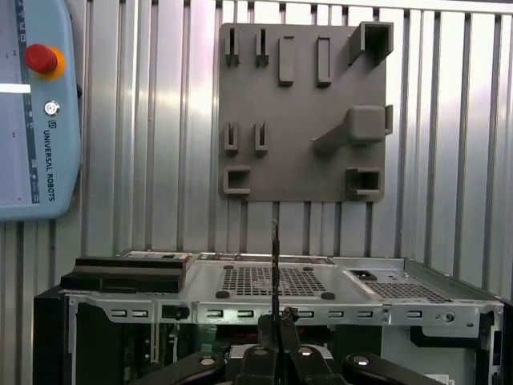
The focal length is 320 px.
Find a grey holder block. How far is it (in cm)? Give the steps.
Pixel: (371, 40)
Edges: (349, 43), (393, 43)
Apparent span = 393 - 349 = 44 px
Real span ~ 5.1 cm
Depth = focal length * real span / apparent span = 320 * 5.1 / 44 = 37.1 cm
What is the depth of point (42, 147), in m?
0.352
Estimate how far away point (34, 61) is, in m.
0.327
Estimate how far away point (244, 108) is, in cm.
38.9
